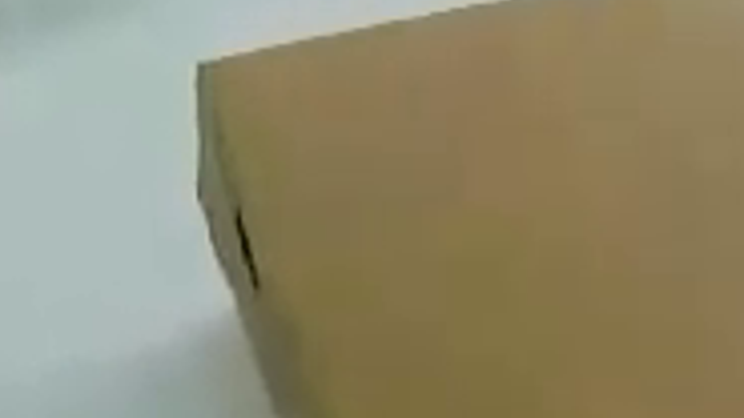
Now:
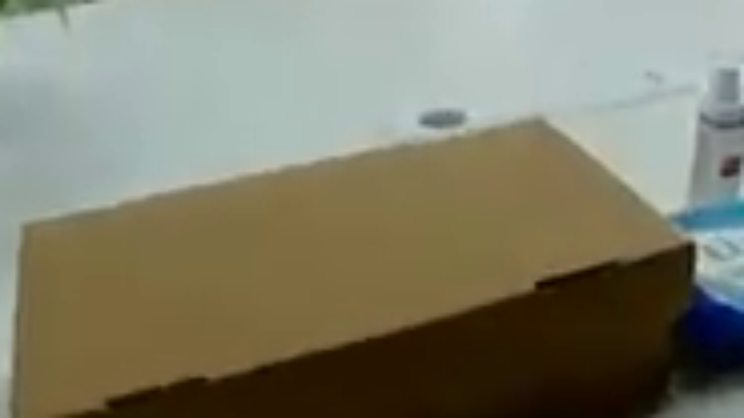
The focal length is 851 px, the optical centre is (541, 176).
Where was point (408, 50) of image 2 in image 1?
out of view
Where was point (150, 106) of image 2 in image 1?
out of view
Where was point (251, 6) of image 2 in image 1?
out of view
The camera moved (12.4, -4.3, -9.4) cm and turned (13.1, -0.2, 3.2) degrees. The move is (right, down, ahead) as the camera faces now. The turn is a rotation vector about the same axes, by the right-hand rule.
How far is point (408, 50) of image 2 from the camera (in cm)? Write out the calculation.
Same point in image 1: out of view, so can't triangulate
Depth ≈ 86.0 cm
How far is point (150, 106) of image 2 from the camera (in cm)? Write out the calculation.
Same point in image 1: out of view, so can't triangulate
Depth ≈ 73.0 cm
